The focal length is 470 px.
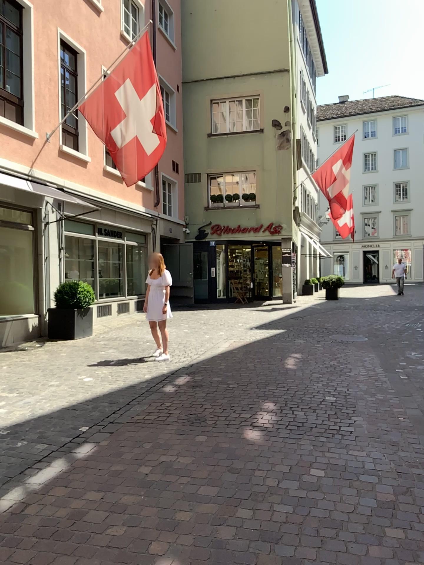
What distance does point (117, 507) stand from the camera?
2.76 meters

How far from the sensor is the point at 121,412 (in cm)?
462

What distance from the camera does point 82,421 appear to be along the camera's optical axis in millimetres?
4406

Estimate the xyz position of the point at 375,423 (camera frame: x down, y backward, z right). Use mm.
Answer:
(1254, -4152, 1426)

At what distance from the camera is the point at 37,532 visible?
2.51 meters

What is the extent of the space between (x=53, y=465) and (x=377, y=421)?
2.74 m

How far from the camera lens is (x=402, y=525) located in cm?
256

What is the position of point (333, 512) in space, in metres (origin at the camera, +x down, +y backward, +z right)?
(1.31, -2.68, 0.68)

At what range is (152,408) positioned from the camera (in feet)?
15.4

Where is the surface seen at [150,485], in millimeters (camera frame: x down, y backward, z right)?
(1312, -3031, -402)

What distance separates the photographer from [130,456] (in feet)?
11.5

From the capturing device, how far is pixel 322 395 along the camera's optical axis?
16.1ft

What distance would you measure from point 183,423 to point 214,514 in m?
1.55

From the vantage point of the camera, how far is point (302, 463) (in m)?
3.32
